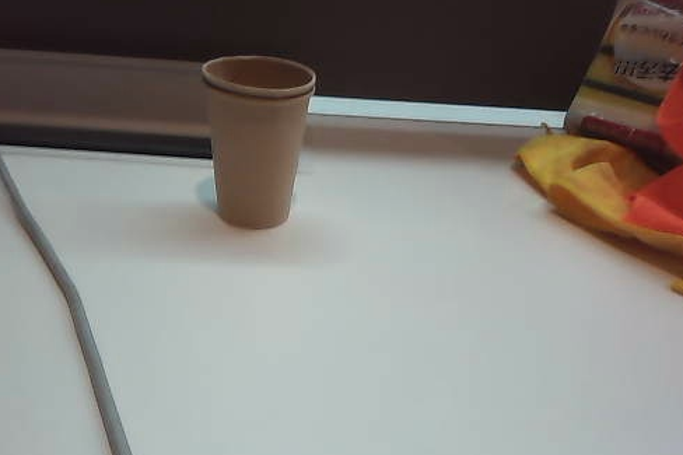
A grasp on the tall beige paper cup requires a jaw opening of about 0.061 metres.
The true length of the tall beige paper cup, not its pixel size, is 0.118 metres.
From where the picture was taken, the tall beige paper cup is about 0.414 metres away.
